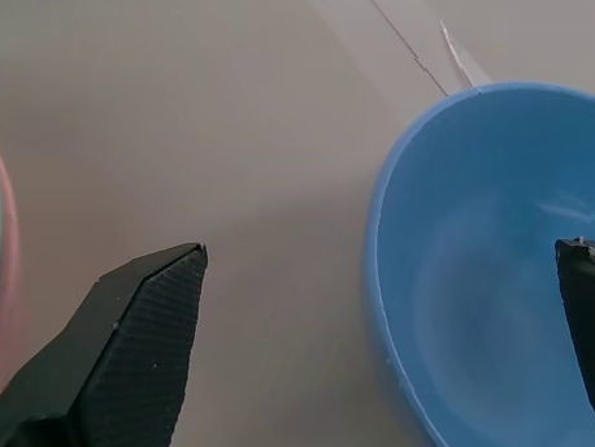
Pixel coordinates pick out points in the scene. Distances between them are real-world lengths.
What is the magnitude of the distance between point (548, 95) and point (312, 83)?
0.095m

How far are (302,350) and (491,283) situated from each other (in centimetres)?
7.3

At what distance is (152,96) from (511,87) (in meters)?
0.131

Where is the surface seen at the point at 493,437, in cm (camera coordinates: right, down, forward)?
(6.0, 6.5, 15.4)

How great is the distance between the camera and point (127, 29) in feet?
0.687

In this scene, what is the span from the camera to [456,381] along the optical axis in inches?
6.41

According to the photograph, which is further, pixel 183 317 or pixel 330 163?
pixel 330 163

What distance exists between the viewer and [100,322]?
7.0cm

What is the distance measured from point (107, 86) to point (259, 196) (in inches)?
2.83

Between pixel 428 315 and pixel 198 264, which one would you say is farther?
pixel 428 315

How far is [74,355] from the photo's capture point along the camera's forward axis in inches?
2.57

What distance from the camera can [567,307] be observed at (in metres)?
0.092

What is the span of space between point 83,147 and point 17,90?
0.033 meters

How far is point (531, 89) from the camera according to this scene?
6.49 inches

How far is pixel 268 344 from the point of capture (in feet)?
0.531

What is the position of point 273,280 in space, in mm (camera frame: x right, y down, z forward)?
(-8, 19, 174)

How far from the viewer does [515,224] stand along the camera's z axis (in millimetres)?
187

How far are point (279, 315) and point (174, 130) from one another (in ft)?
0.263

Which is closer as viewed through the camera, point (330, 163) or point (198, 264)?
point (198, 264)

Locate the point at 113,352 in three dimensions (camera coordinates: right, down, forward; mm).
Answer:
(-23, 16, 66)

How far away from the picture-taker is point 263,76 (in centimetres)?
21.4

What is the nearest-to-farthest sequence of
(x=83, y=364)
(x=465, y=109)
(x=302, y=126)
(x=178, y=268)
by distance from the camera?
1. (x=83, y=364)
2. (x=178, y=268)
3. (x=465, y=109)
4. (x=302, y=126)

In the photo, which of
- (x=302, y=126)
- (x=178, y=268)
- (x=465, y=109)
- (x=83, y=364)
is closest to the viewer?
(x=83, y=364)
